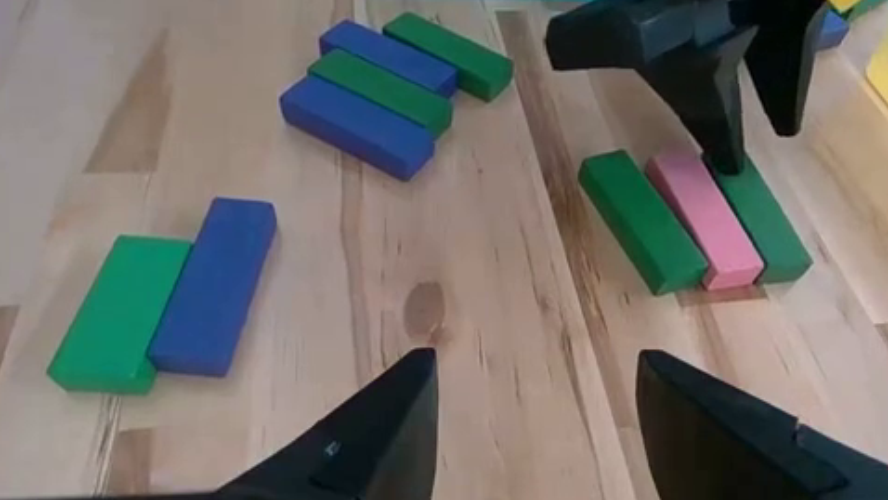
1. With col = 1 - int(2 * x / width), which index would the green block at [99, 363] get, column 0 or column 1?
column 1
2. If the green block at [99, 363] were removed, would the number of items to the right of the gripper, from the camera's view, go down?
no
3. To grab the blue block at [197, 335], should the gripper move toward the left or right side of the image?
left
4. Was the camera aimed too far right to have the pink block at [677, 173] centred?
no
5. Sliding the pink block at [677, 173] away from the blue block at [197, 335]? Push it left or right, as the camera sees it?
right
